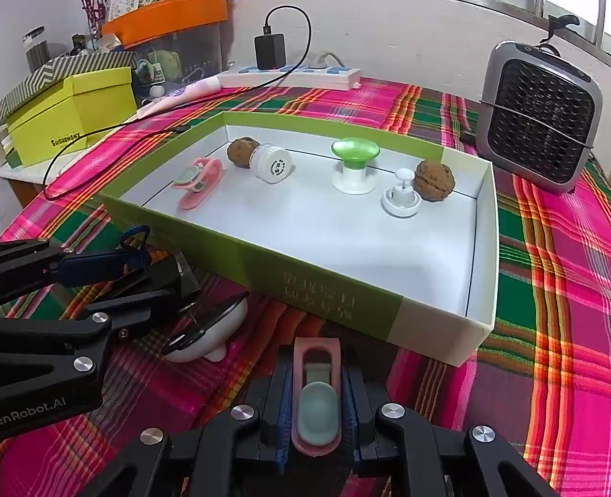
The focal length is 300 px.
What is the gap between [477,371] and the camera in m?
0.113

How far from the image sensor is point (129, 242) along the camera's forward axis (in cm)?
18.9

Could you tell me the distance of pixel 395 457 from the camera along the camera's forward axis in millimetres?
61

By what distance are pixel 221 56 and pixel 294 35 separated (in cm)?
19.2

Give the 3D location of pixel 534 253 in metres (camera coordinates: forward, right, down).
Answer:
(0.162, 0.158, -0.001)

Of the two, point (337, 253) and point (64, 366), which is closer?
point (64, 366)

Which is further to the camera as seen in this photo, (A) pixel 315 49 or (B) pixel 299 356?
(A) pixel 315 49

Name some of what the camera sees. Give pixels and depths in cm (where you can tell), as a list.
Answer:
- yellow box [72, 110]
- pale green insert [317, 396]: 9.5 cm

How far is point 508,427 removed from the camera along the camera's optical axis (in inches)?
3.61

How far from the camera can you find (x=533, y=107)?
0.181 m

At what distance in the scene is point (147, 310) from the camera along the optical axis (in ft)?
0.387

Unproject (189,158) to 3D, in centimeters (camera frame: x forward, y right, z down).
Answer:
(24.3, -10.2, -8.2)

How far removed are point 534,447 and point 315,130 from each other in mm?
257

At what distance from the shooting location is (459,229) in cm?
17.8

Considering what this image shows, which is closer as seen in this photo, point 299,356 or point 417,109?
point 299,356

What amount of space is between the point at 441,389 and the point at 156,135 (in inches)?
15.63

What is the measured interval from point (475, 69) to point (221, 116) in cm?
48.7

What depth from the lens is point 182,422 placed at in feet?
0.343
